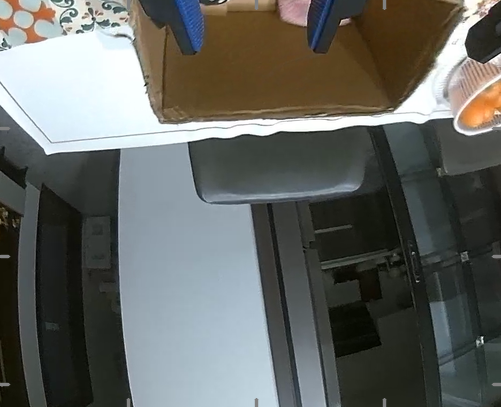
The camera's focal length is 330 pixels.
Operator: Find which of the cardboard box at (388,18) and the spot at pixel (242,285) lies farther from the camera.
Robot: the spot at pixel (242,285)
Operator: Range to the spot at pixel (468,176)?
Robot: 1.64 m
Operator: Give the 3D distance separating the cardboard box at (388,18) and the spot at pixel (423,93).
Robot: 0.34 m
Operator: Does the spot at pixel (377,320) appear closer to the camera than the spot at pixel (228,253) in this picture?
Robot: no
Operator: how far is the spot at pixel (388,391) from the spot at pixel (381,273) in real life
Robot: 1.41 m
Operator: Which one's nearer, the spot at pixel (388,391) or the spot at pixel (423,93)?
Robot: the spot at pixel (423,93)
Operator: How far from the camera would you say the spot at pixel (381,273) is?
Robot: 3.54 m
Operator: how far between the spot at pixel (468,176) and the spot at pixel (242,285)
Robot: 1.42 m
